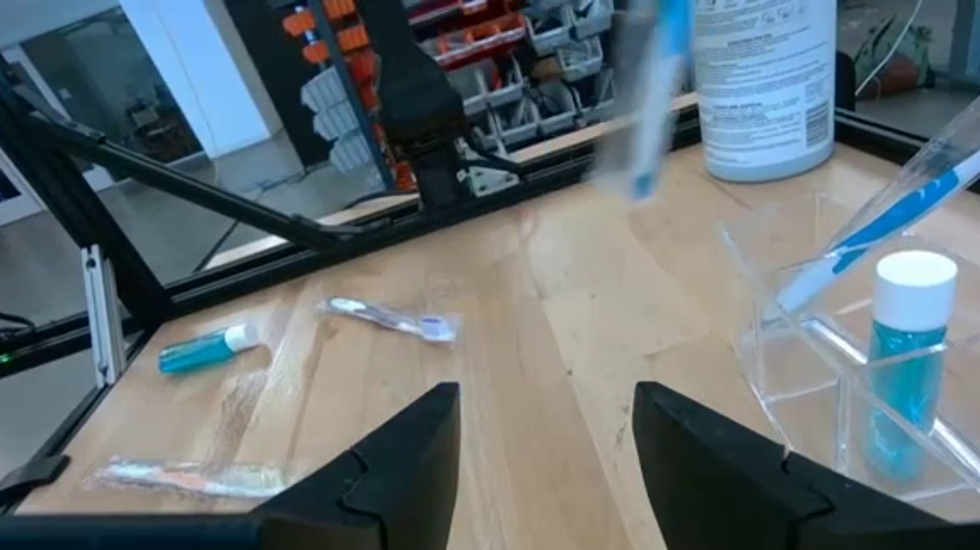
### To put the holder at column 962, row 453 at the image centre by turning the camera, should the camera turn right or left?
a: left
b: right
b

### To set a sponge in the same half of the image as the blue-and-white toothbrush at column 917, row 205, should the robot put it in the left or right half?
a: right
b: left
a

